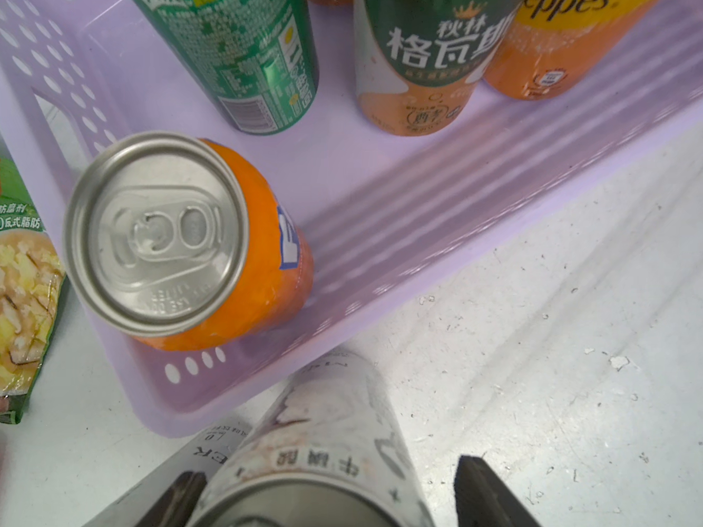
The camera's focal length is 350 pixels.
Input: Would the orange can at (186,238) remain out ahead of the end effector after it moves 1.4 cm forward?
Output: Yes.
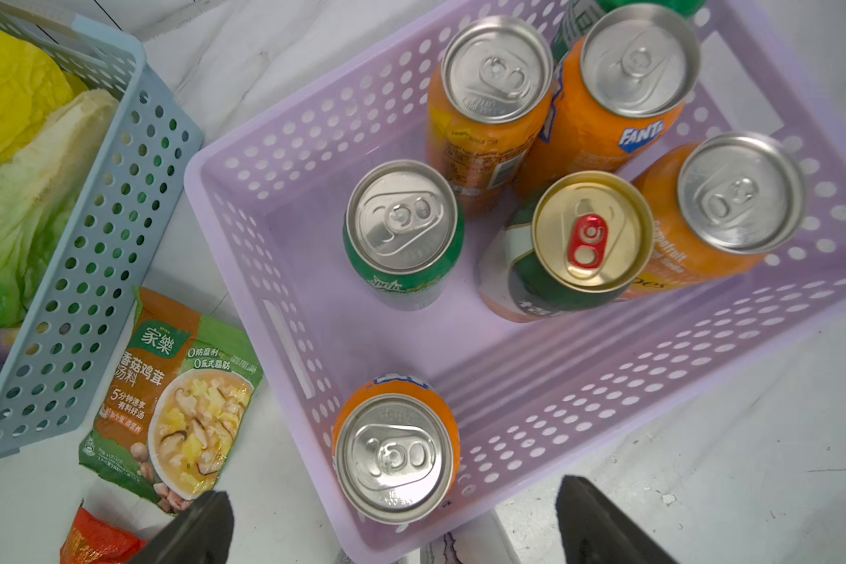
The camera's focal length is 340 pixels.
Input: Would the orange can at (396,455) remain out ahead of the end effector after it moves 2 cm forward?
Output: Yes.
